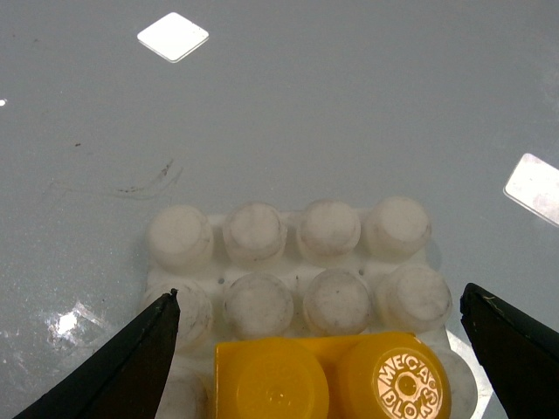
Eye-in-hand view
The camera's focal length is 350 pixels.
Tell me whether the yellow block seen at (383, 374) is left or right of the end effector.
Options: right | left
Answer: right
